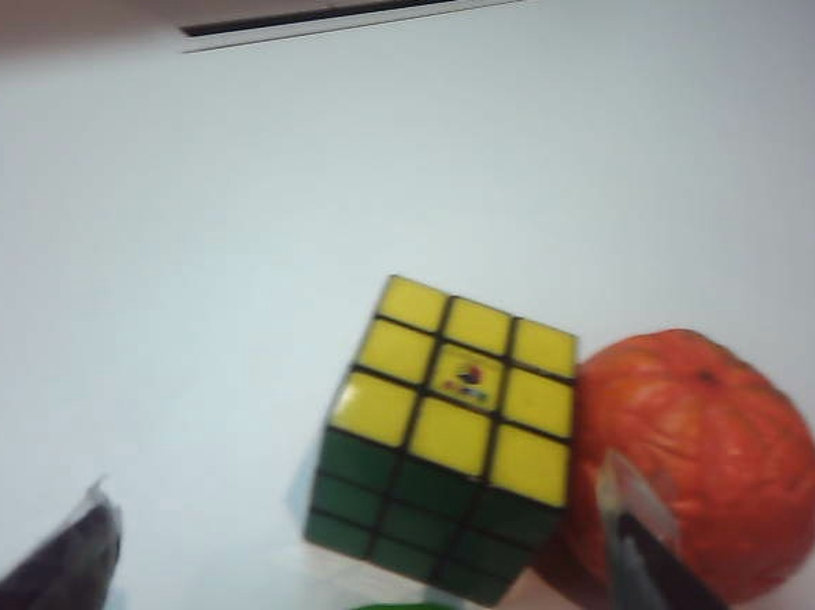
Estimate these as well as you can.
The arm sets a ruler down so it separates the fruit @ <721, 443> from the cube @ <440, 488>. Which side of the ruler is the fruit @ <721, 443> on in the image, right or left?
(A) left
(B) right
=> B
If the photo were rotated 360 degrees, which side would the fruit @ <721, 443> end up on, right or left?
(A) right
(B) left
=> A
